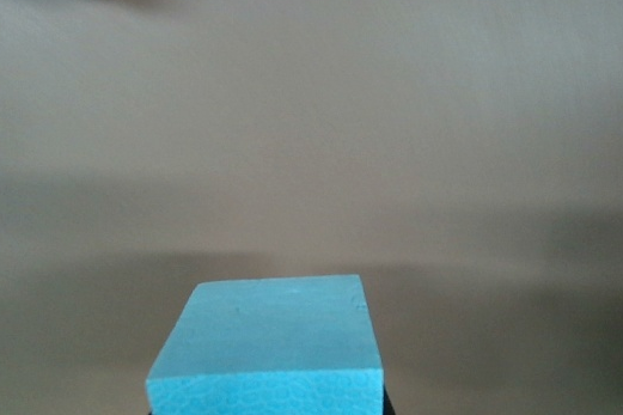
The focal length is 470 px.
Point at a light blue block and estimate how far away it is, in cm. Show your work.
Position in the image: (263, 385)
Endpoints: (152, 406), (381, 395)
Apparent span = √((381 − 152)² + (406 − 395)²) = 229 px
Physical span ≈ 5.8 cm
Depth = focal length × physical span / apparent span = 470 × 5.8 / 229 = 11.9 cm
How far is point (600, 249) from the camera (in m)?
0.269
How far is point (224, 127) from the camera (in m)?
0.250
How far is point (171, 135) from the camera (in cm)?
25.1
